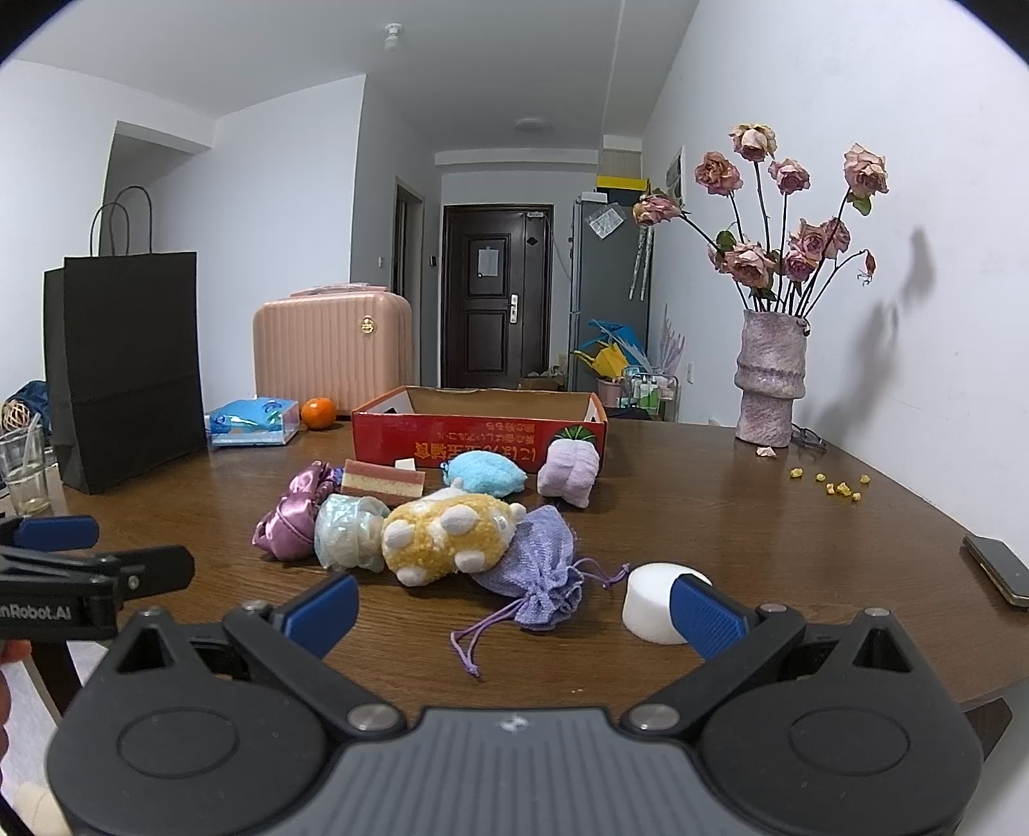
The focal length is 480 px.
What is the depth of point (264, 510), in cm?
45.6
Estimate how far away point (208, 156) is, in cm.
252.5
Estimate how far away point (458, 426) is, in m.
0.580
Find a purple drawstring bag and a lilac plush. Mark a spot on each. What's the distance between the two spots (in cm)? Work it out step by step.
Purple drawstring bag: at (537, 573), depth ≈ 30.8 cm
Lilac plush: at (570, 468), depth ≈ 47.8 cm
Gap across the image ≈ 7.8 cm
Depth gap = 47.8 - 30.8 = 17.0 cm
Distance = √(gap across the image² + depth gap²) = √(7.8² + 17.0²) = 18.7 cm
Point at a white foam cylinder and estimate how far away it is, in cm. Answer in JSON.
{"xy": [644, 613], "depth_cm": 28.6}
